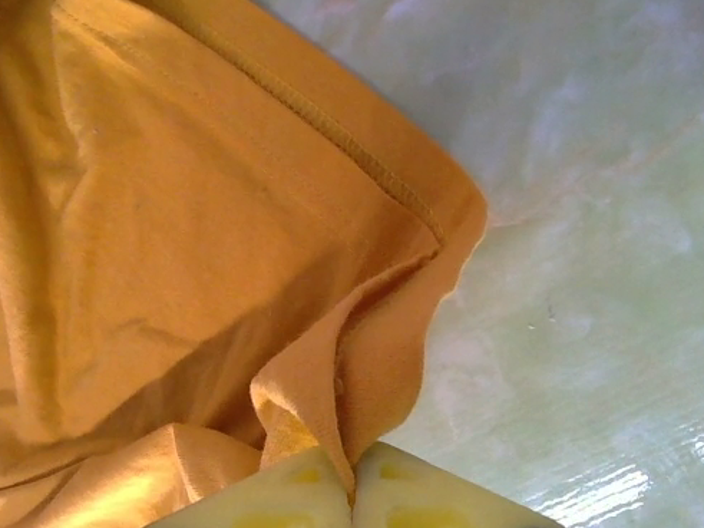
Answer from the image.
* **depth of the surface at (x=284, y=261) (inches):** 7.2
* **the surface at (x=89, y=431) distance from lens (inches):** 8.3
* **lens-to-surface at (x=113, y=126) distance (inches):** 7.5
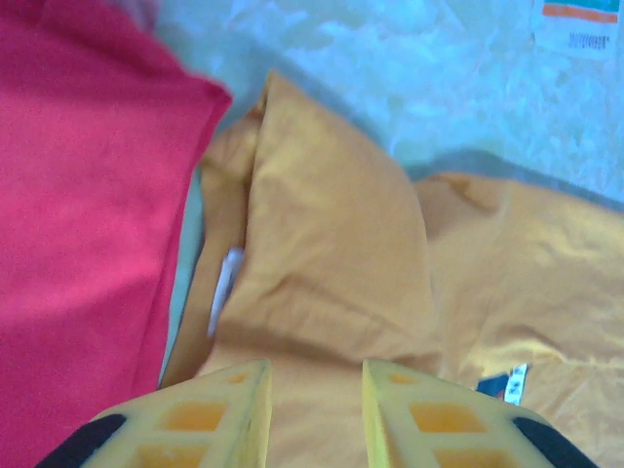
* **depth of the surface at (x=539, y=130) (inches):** 11.1
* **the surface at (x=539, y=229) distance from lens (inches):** 11.5
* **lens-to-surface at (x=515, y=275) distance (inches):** 11.5
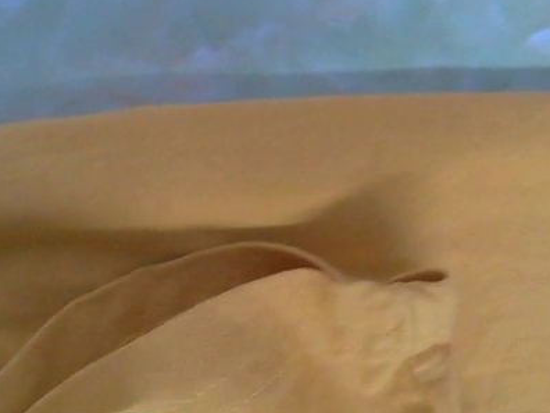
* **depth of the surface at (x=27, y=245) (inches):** 5.2
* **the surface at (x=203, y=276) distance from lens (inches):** 5.4
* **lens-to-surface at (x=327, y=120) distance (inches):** 5.4
